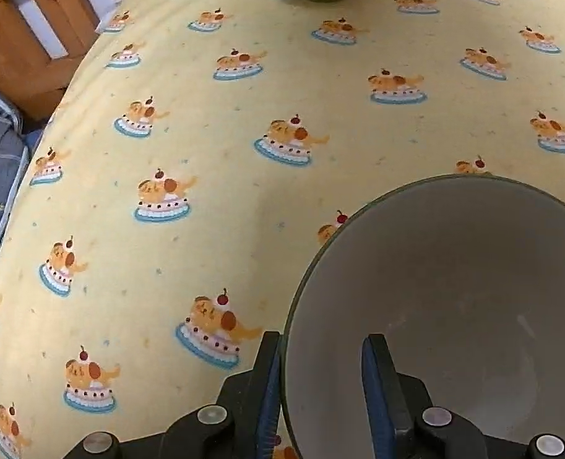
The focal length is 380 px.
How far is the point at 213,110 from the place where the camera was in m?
0.25

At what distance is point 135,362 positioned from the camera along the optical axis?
18.1 cm

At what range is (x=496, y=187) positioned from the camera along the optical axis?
11.6 centimetres

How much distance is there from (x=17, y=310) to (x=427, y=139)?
11.24 inches

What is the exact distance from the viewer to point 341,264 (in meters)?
0.12

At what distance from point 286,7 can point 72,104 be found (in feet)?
0.66

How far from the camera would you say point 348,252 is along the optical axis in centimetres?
12.0

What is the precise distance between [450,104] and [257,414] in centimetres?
22.3

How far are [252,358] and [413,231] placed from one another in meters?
0.10

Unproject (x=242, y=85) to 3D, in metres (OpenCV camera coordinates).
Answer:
(-0.029, -0.101, 0.253)

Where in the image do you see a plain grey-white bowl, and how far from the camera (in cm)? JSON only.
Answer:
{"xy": [460, 308], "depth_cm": 13.3}

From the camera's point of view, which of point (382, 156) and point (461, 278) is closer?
point (461, 278)

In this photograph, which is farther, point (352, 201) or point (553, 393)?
point (352, 201)

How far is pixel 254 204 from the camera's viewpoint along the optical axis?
0.21m

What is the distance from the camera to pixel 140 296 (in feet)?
0.65

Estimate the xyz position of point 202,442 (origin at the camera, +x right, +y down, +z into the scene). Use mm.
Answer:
(-17, 43, 68)

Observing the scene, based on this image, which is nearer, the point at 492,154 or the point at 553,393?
the point at 553,393

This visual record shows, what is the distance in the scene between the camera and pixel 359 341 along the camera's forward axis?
12.4 centimetres
